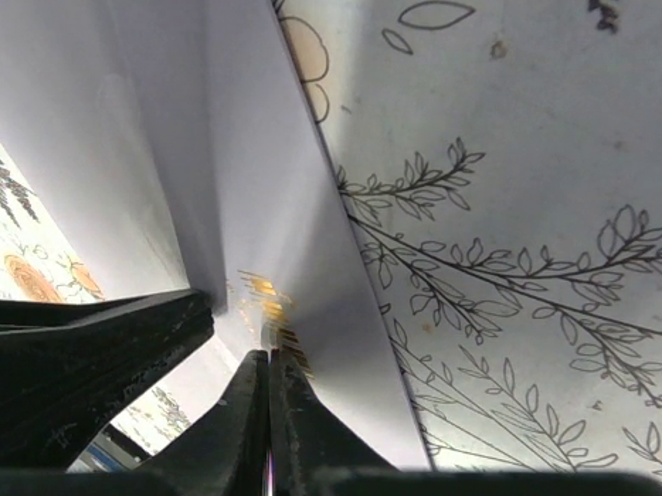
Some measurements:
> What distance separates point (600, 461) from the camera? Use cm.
Roughly 10.9 cm.
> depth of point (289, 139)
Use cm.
Roughly 9.9 cm.
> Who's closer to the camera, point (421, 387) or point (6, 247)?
Point (421, 387).
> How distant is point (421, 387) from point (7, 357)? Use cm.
Roughly 7.9 cm.
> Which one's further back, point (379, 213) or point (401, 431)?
Point (401, 431).
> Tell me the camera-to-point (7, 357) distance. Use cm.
Roughly 9.8 cm.
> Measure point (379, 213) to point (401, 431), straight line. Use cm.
Roughly 6.3 cm.
